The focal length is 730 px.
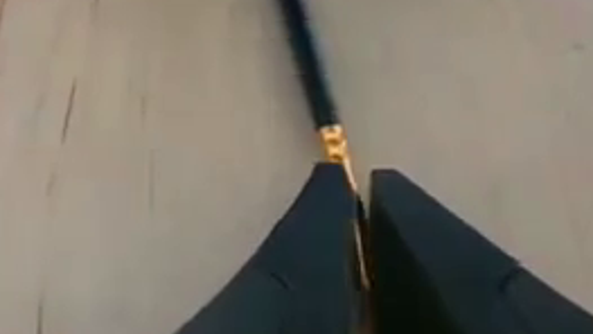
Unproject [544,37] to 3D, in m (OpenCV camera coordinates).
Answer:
(0.044, -0.023, 0.128)

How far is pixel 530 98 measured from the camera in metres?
0.122

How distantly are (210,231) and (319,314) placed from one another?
0.047m

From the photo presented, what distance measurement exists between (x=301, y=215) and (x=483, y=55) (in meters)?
0.056

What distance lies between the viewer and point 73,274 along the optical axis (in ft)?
0.350

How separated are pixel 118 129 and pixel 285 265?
53 mm

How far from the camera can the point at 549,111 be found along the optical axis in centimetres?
12.1

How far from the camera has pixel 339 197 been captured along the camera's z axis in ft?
0.311

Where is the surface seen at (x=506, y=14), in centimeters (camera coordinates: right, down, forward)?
(3.8, -2.7, 13.0)

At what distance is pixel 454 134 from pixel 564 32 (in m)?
0.030

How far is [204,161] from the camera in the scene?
0.115 meters

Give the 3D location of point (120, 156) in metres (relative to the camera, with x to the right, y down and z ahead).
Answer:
(-0.028, -0.002, 0.115)

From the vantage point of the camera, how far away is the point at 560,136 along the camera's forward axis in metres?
0.119

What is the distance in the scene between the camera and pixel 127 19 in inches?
4.98

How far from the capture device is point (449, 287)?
7.2 centimetres

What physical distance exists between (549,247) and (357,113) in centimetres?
3.6

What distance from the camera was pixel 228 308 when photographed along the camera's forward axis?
6.7cm

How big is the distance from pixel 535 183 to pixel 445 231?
38mm
